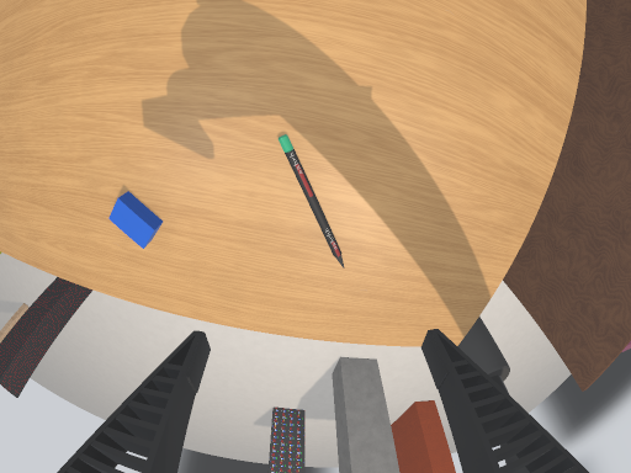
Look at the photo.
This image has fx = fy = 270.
Prompt: Estimate depth: the block at (134, 219).
Response: 202 mm.

Prompt: What is the depth value of the surface at (557, 78)?
Response: 157 mm.

Prompt: Estimate the distance from the camera to the pen at (311, 196).
Response: 209 mm.

Prompt: i need the depth for the surface at (341, 396)
Response: 1420 mm.

Prompt: The block at (134, 219) to the pen at (311, 196), how far?
Response: 155 mm.

Prompt: Can you tell how much farther the camera is from the surface at (616, 234) than from the surface at (471, 182)?
Response: 45 mm.

Prompt: So which is further, the surface at (211, 269) or the surface at (70, 322)?
Response: The surface at (70, 322).

Prompt: Please determine how far apart the surface at (211, 269) and the surface at (557, 78) are.
Response: 395 mm.

